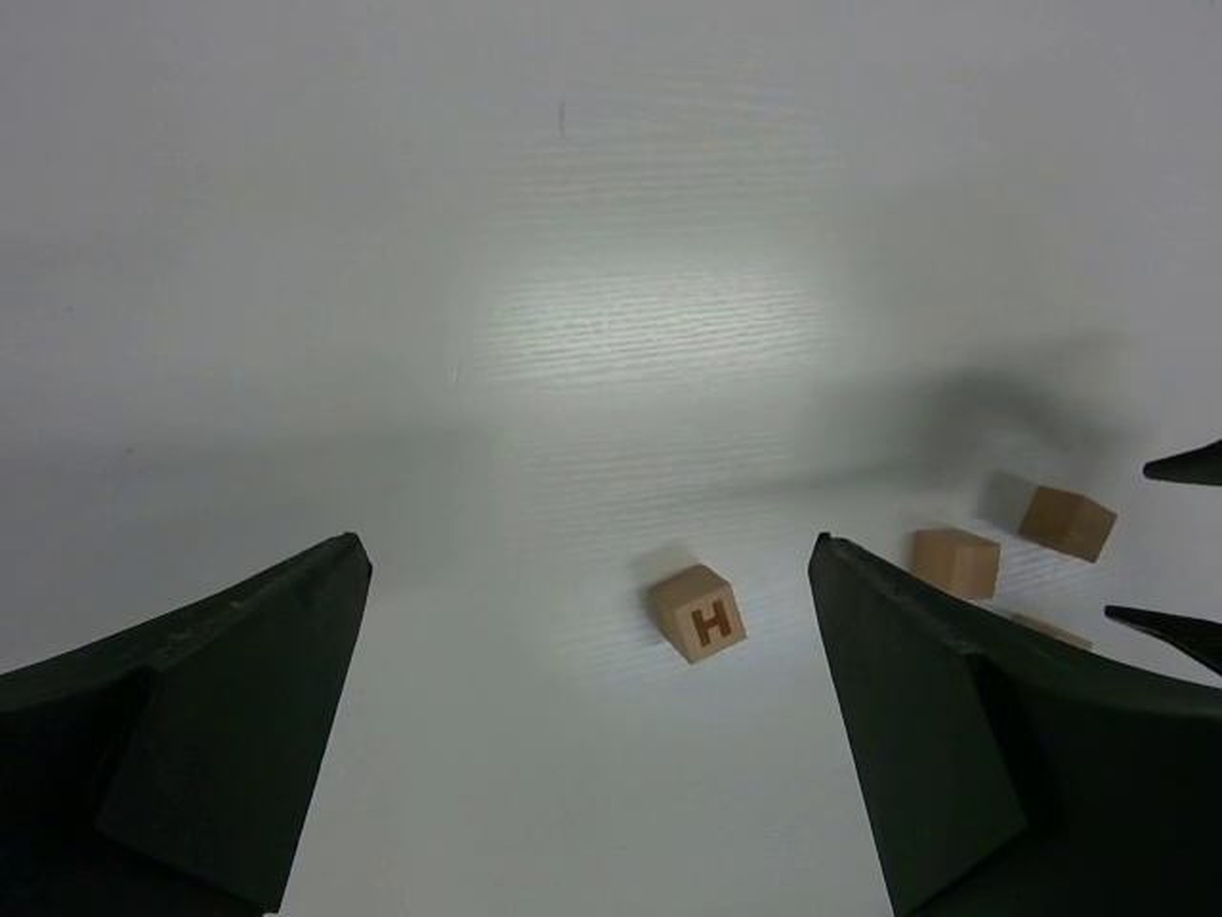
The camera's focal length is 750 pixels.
Query: Compared with panning right, does panning the camera left carry more or less chance of the plain wood block at (1062, 520) blocking the middle of the view?
Result: Less
Query: To put the plain wood block at (1062, 520) on the opposite side of the small light-brown wooden cube at (694, 602) in the camera's view, should it be moved left or right?
Result: Left
